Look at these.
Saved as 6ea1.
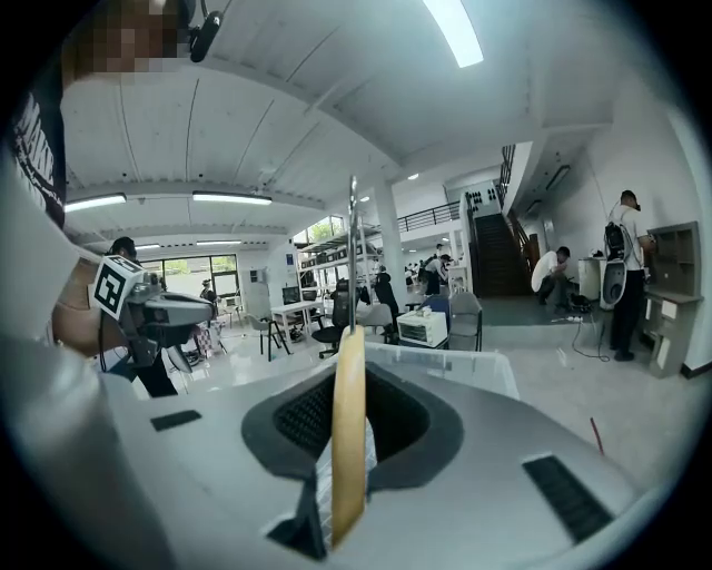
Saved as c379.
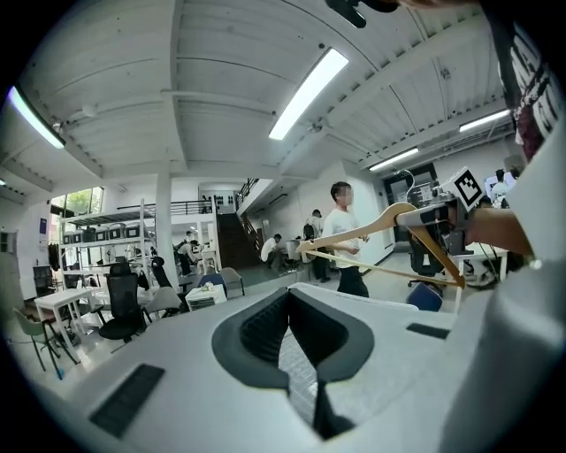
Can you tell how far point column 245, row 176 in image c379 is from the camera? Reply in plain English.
The z-distance from the camera to point column 245, row 176 in image c379 is 2.68 meters.
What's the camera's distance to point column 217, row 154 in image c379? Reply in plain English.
Seen from the camera, point column 217, row 154 in image c379 lies at a depth of 2.18 meters.
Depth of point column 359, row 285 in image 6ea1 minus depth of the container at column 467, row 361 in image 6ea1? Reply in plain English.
The depth offset of point column 359, row 285 in image 6ea1 relative to the container at column 467, row 361 in image 6ea1 is 2.12 meters.
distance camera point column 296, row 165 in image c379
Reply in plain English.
Along the camera's viewing axis, point column 296, row 165 in image c379 is 3.13 meters out.
